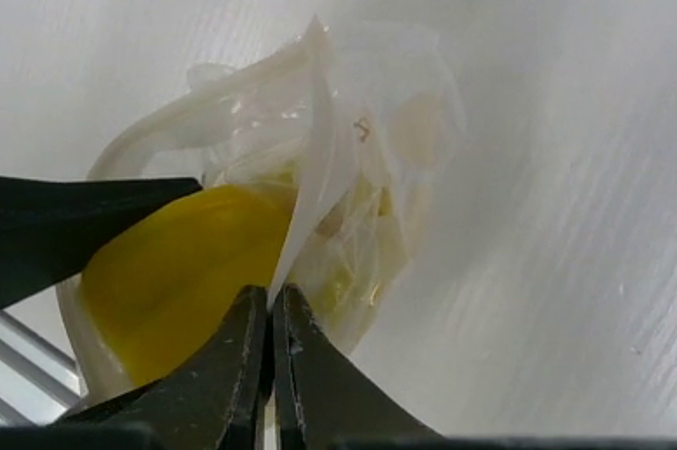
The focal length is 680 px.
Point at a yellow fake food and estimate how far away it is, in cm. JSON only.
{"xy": [159, 289], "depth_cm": 16.4}
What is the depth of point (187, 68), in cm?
29.4
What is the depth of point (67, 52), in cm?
32.2
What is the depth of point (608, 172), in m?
0.229
